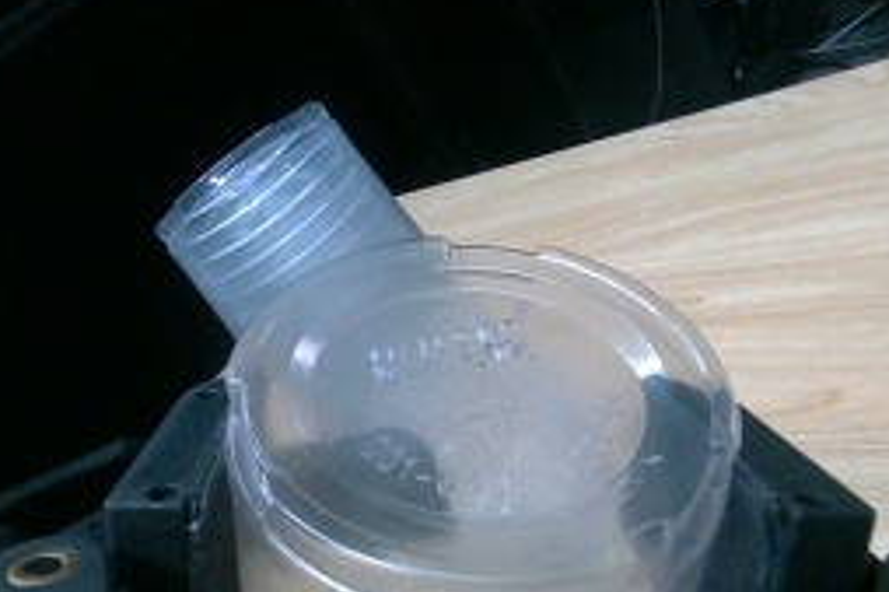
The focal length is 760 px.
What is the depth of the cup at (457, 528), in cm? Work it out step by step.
True span ≈ 4.6 cm
Endpoints: (239, 528), (715, 528)
Apparent span = 715 - 239 = 476 px
Depth = focal length * true span / apparent span = 760 * 4.6 / 476 = 7.3 cm
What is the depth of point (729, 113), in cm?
46.1
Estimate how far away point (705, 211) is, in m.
0.397
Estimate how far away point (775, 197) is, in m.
0.370
